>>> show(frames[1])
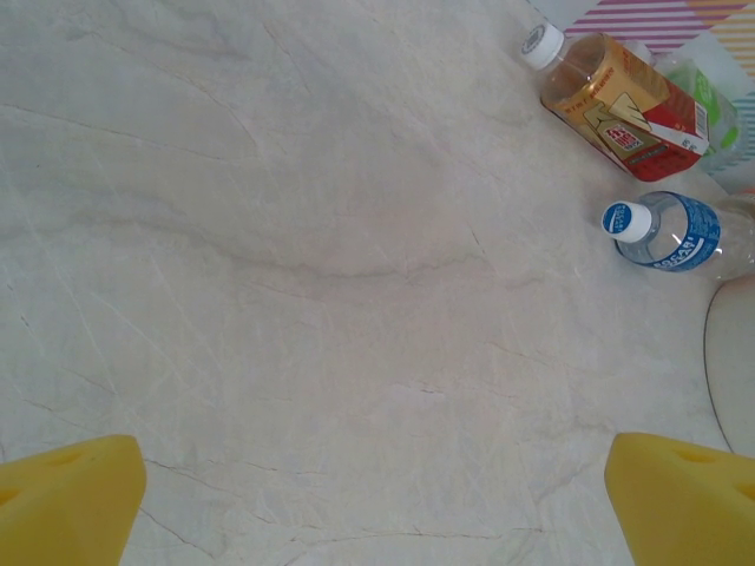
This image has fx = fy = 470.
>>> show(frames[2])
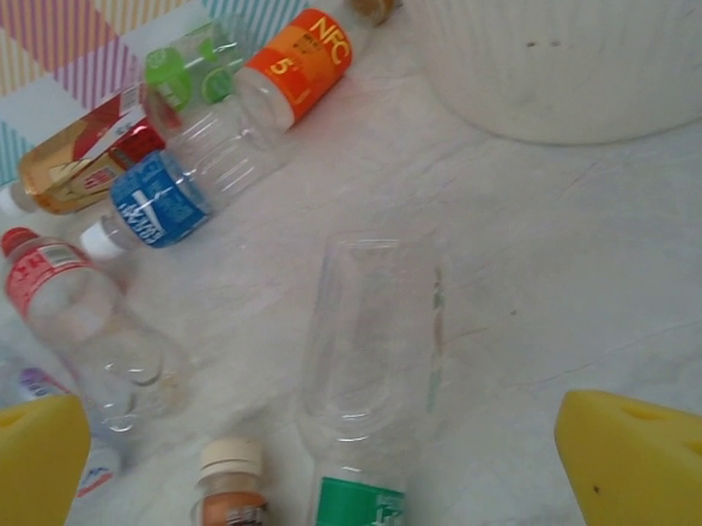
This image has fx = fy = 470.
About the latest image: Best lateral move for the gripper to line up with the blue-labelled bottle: left.
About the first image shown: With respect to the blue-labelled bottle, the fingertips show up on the left side of the frame.
